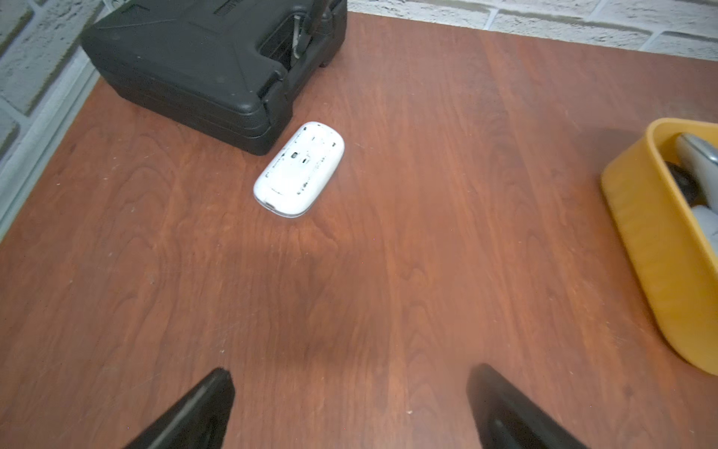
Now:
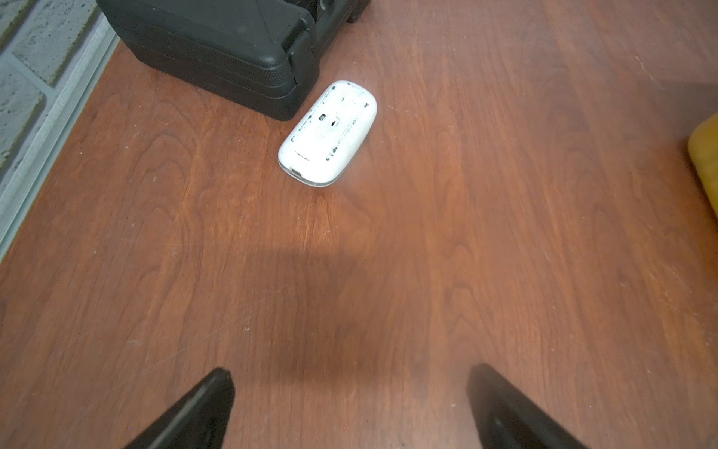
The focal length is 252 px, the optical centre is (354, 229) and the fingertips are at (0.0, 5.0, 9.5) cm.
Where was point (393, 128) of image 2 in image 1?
[359, 163]
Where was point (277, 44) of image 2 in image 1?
[253, 93]
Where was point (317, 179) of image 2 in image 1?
[289, 211]
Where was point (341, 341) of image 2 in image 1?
[310, 358]
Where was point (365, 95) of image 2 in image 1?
[333, 136]
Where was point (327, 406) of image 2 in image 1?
[296, 420]
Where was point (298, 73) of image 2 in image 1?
[273, 116]
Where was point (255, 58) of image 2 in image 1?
[233, 105]
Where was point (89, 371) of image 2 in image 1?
[62, 399]
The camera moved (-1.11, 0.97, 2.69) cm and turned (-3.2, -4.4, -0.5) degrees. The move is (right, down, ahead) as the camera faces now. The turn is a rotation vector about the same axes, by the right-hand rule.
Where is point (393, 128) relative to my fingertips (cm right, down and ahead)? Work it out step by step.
Same point in image 1: (359, 163)
Lens distortion: small, but non-square pixels can throw off triangulation
Depth by eye ≈ 25.5 cm
Right of the camera ≈ 4.0 cm
Down from the camera ≈ -9.6 cm
From the fingertips = (right, down, depth) - fingertips = (4.0, -9.6, 25.5) - (0.0, 5.0, 9.5) = (4.0, -14.6, 16.0) cm
If I closed now, would that point be between the fingertips? no
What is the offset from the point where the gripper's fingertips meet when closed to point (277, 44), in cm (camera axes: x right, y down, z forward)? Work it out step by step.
Same point in image 1: (253, 93)
Lens distortion: small
With the camera's turn undone = (253, 93) rotated by (3.2, 4.4, 0.5) degrees = (273, 78)
Shift in y = 78 - 44 = 34 px
Pixels from centre = 78 - 229 = -151 px
Depth = (focal length × move down - pixels from centre × move ahead) / shift = (252 × 0.97 - (-151) × 2.69) / 34 = (244.44 - (-406.19)) / 34 = 650.63 / 34 = 19.1 cm
Right of the camera ≈ -5.8 cm
Down from the camera ≈ -13.1 cm
From the fingertips = (right, down, depth) - fingertips = (-5.8, -13.1, 19.1) - (0.0, 5.0, 9.5) = (-5.8, -18.1, 9.6) cm
If I closed now, would that point be between the fingertips? no
